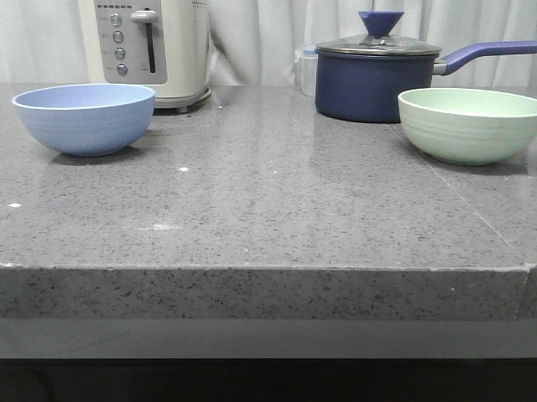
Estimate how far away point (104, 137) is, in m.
0.389
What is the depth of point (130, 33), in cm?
53.5
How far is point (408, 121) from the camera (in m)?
0.394
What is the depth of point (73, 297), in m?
0.252
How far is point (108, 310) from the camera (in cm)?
25.7
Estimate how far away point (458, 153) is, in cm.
37.3
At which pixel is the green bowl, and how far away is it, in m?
(459, 126), 0.355 m
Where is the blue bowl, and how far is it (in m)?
(82, 120), 0.371 m
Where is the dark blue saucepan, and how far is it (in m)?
(353, 88), 0.533 m
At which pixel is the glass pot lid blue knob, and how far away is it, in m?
(381, 23), 0.551 m
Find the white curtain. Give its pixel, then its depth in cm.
(252, 42), 83.7 cm
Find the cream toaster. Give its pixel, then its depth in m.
(160, 47), 0.543 m
